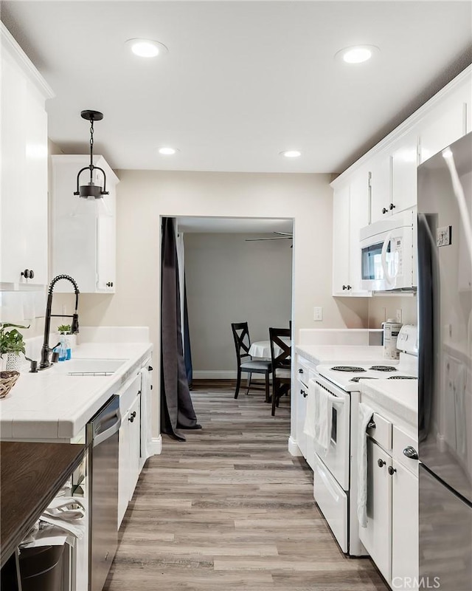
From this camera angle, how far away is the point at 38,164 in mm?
2305

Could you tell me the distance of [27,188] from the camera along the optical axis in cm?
216

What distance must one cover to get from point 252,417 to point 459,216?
4.49 meters

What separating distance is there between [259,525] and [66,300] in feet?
7.30

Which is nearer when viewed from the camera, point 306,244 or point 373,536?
point 373,536

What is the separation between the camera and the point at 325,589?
2.28 meters

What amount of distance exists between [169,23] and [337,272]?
2669mm

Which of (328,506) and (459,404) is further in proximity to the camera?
(328,506)

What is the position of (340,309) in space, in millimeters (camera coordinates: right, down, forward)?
(928, 121, 4320)

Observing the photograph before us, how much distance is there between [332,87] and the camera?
8.29 ft

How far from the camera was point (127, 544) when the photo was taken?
2.68 metres

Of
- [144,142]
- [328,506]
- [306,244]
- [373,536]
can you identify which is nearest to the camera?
[373,536]

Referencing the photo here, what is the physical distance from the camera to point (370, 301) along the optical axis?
4336 mm

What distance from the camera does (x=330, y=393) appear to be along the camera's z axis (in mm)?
2846

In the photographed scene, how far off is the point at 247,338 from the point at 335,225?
388cm

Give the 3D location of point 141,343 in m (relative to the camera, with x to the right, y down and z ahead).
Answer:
(-0.81, 0.41, 4.17)

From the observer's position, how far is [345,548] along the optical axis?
257cm

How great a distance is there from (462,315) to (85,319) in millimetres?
3442

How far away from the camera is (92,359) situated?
3.30 m

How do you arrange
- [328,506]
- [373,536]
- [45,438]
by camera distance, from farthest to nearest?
[328,506], [373,536], [45,438]

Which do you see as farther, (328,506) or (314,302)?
(314,302)

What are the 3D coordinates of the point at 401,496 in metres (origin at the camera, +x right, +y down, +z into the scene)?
(0.67, 0.81, 1.97)

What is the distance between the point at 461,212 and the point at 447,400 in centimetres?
53
